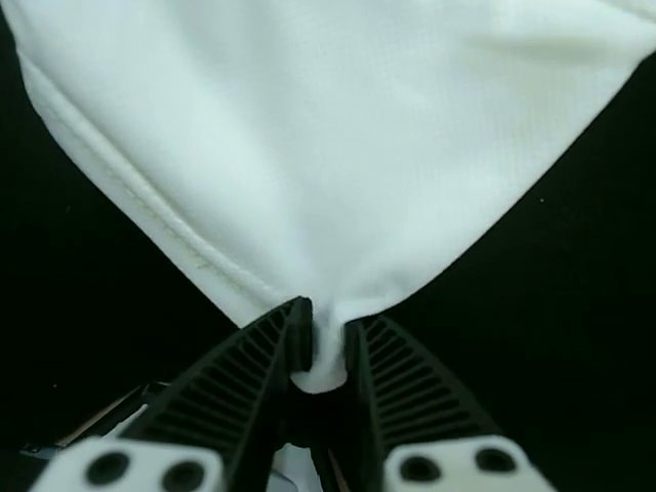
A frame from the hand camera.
**Report the depth value at the spot at <142, 333>. A rough figure will do. Say it as you would aloud.**
Seventeen centimetres

**I'd like to know which is nearer the camera: the spot at <93, 450> or the spot at <456, 246>.**
The spot at <93, 450>

**Guess how far the spot at <183, 362> is from the lens. A rough figure will do. Say it as you would aloud.**
Eighteen centimetres

**From the viewpoint of this shot, is the spot at <576, 248> under 19 centimetres away? Return a boolean.**
True

**i need the depth for the spot at <407, 152>
A rough figure will do. Say it as you would aloud.**
Fourteen centimetres

